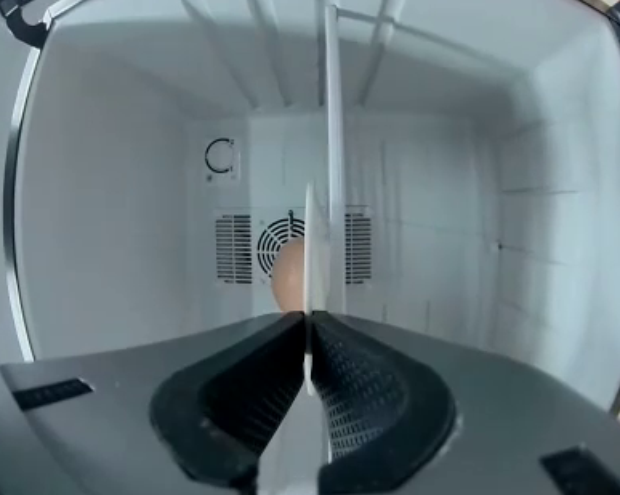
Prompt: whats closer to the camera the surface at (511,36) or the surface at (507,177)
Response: surface at (511,36)

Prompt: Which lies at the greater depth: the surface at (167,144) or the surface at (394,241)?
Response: surface at (394,241)

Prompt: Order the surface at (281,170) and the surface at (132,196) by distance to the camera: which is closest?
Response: surface at (132,196)

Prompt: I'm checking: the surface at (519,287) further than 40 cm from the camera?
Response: No

